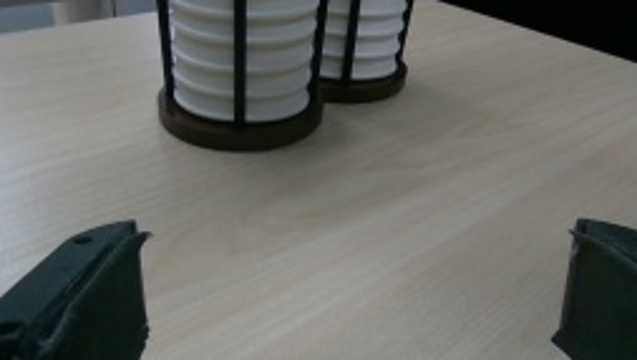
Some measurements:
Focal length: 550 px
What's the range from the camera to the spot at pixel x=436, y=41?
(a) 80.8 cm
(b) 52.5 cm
(b)
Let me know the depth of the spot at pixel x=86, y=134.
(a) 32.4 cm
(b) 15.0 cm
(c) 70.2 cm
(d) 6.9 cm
(a)
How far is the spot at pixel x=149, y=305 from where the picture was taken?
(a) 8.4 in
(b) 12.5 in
(a)
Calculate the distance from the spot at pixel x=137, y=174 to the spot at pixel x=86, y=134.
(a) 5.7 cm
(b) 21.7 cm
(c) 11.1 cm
(a)
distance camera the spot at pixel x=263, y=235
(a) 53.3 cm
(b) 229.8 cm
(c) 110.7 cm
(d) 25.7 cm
(d)
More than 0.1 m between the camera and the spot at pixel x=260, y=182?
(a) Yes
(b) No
(a)
